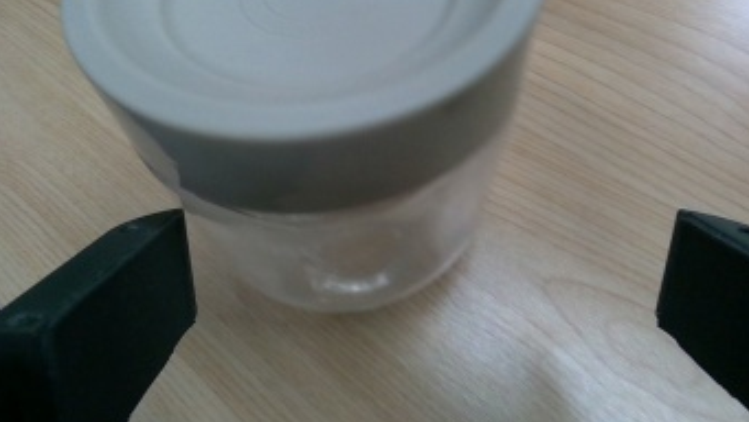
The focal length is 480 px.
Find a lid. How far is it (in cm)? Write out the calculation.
Pixel: (280, 40)
Edges: (69, 45), (517, 45)
Span in pixels = 517 - 69 = 448 px
Real span ≈ 6.5 cm
Distance from the camera = focal length * real span / span in pixels = 480 * 6.5 / 448 = 7.0 cm
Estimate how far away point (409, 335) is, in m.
0.13
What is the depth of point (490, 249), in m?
0.14
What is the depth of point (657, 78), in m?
0.18
